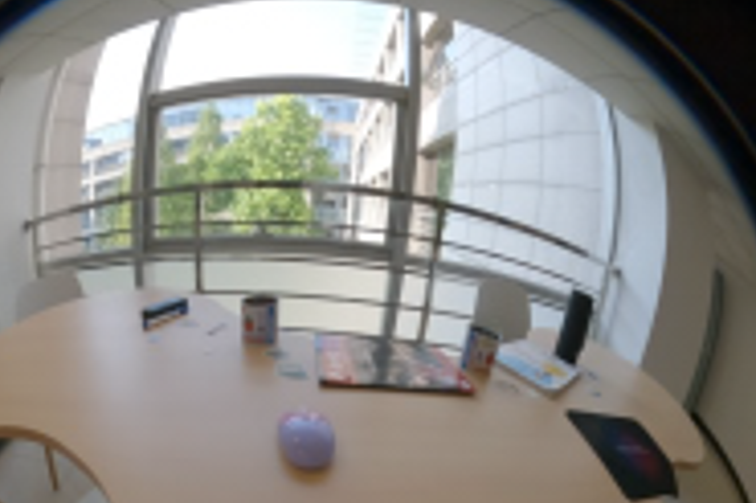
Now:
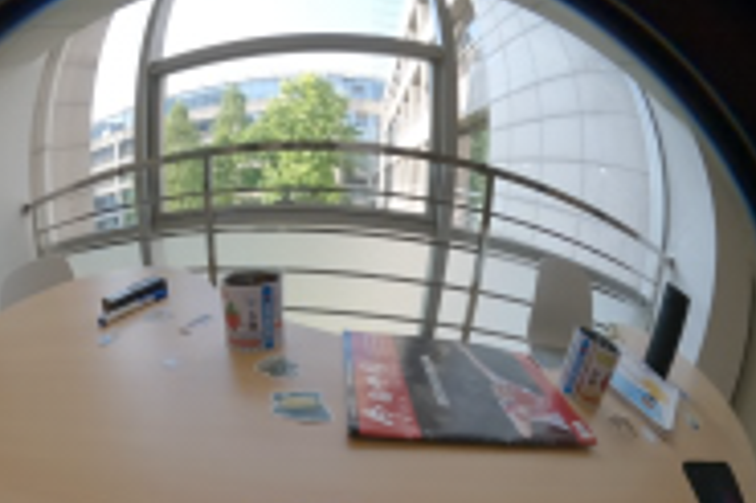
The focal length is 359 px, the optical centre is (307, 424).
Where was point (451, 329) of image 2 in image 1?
[405, 343]
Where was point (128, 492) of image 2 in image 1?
[204, 408]
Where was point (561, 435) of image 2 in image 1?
[450, 387]
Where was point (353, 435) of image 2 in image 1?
[322, 384]
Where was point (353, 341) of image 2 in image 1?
[321, 340]
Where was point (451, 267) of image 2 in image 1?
[406, 290]
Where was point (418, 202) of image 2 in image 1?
[378, 233]
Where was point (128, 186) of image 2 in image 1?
[125, 212]
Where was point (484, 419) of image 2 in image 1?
[398, 378]
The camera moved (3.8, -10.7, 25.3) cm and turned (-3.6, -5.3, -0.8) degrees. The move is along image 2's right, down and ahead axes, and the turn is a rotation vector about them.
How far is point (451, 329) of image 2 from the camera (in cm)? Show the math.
In image 1: (405, 343)
Lens distortion: too large to triangulate
Depth ≈ 168.9 cm
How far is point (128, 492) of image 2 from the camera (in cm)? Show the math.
In image 1: (204, 408)
Lens distortion: too large to triangulate
Depth ≈ 24.7 cm
